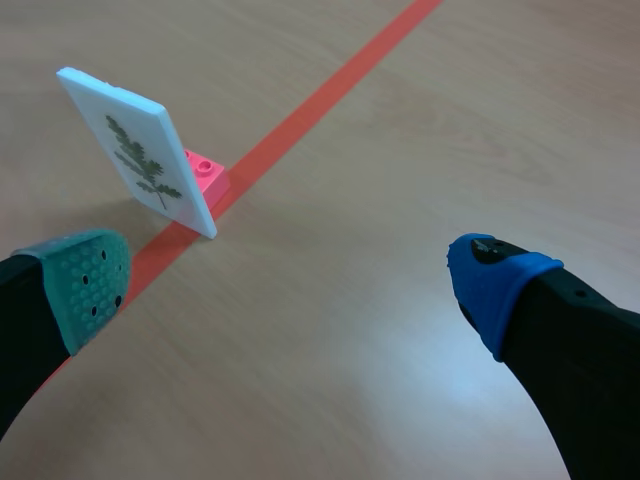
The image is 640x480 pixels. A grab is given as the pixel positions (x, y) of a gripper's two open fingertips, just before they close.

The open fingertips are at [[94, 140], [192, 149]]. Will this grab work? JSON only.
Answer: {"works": false, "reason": "finger_hits_object"}

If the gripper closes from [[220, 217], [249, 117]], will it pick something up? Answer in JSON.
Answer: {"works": false, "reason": "misses"}

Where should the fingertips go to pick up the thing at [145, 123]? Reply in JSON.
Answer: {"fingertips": [[73, 120], [209, 166]]}

